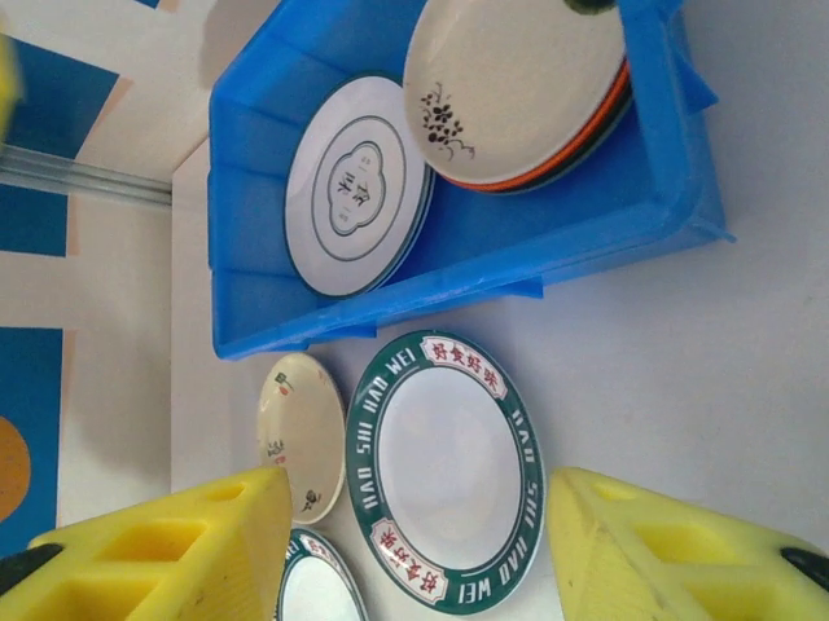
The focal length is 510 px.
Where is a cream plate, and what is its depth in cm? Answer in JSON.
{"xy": [505, 80], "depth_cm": 29.7}
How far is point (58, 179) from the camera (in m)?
0.748
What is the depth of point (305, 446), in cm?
47.4
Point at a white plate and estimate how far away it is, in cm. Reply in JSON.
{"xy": [358, 190], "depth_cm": 41.0}
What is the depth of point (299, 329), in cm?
31.6
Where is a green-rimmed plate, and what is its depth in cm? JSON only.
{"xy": [444, 468], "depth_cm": 34.5}
